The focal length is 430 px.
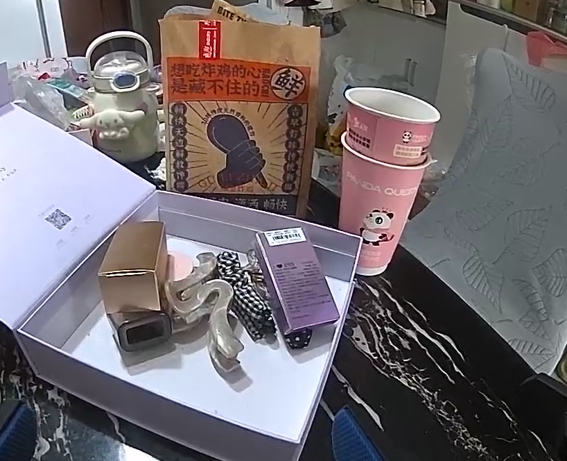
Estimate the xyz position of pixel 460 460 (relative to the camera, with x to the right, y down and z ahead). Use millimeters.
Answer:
(148, 167, 277)

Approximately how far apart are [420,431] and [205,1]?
2.713m

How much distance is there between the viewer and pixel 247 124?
16.35 inches

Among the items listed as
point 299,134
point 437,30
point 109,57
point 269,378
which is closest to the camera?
point 269,378

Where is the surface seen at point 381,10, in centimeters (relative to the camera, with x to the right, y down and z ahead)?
(61.8, -124.2, 216.4)

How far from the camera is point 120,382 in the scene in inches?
9.74

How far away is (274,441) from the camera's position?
228mm

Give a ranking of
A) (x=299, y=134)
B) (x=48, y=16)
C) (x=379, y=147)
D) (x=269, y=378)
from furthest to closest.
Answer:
(x=48, y=16) > (x=299, y=134) > (x=379, y=147) > (x=269, y=378)

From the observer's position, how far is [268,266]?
35.1 cm

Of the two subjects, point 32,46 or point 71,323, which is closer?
point 71,323

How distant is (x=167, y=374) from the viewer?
1.024 feet

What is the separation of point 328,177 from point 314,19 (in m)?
0.820

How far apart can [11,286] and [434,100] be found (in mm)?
2217

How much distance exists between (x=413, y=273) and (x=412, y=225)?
524mm

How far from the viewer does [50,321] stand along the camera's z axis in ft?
0.978

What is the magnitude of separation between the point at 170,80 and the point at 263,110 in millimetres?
93

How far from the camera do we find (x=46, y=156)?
0.386 m

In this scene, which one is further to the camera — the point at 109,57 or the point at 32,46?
the point at 32,46

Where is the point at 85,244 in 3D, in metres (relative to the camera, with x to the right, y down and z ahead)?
(-0.171, 0.010, 0.342)

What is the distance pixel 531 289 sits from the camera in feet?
2.503

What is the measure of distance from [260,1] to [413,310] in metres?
1.870

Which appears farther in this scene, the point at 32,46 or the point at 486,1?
the point at 486,1

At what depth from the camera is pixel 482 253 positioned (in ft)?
2.755
